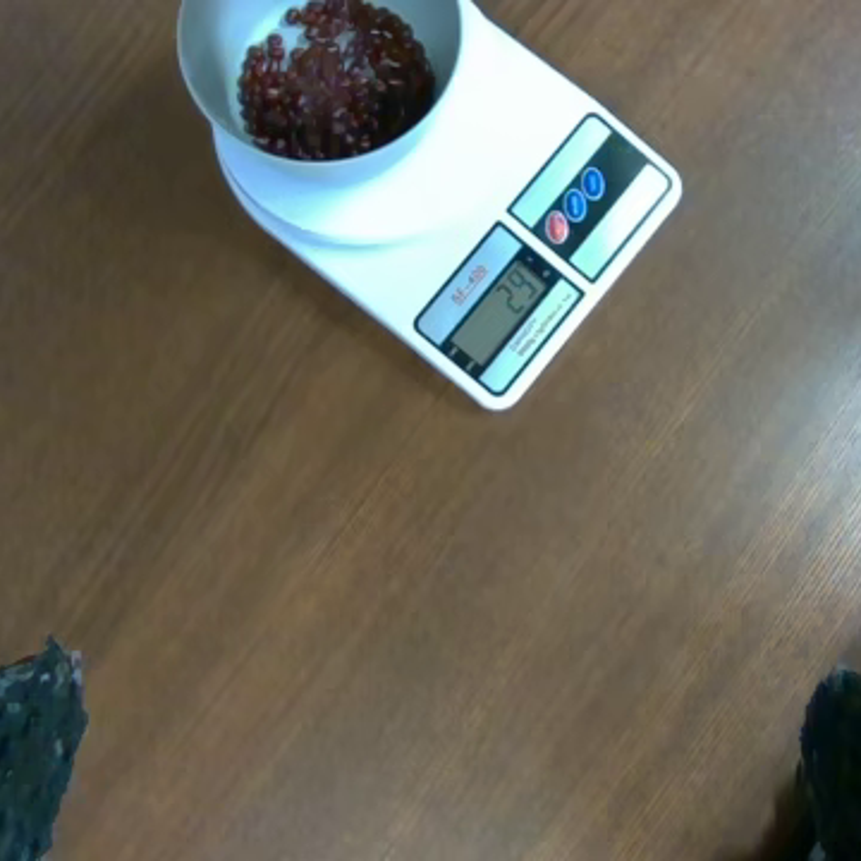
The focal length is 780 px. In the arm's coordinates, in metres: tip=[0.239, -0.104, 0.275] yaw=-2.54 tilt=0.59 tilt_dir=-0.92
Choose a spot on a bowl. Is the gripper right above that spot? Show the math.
Bowl: pixel (223, 44)
Where the gripper would land: (468, 581)
Offset right in the picture: about -0.113 m
Offset up in the picture: about 0.241 m
Picture right, in the arm's axes = (cos(yaw), sin(yaw)) = (cos(-2.54), sin(-2.54)) = (-0.824, -0.566)
Picture up, in the arm's axes = (-sin(yaw), cos(yaw)) = (0.566, -0.824)
Move = offset right * picture right + offset up * picture up = -0.113 * (-0.824, -0.566) + 0.241 * (0.566, -0.824) = (0.230, -0.135) m
Goal = tip + move = (0.239, -0.104) + (0.230, -0.135) = (0.469, -0.239) m
Length of the move = sqrt(0.230^2 + (-0.135)^2) = 0.267 m
Lined up (within 0.02 m)? 0.267 >= 0.02, so no
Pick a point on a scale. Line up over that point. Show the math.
Scale: pixel (479, 242)
Where the gripper would land: (468, 581)
Offset right in the picture: about 0.004 m
Offset up in the picture: about 0.163 m
Picture right, in the arm's axes = (cos(yaw), sin(yaw)) = (cos(-2.54), sin(-2.54)) = (-0.824, -0.566)
Picture up, in the arm's axes = (-sin(yaw), cos(yaw)) = (0.566, -0.824)
Move = offset right * picture right + offset up * picture up = 0.004 * (-0.824, -0.566) + 0.163 * (0.566, -0.824) = (0.089, -0.137) m
Goal = tip + move = (0.239, -0.104) + (0.089, -0.137) = (0.328, -0.241) m
Length of the move = sqrt(0.089^2 + (-0.137)^2) = 0.163 m
Lined up before the move (within 0.02 m)? 0.163 >= 0.02, so no
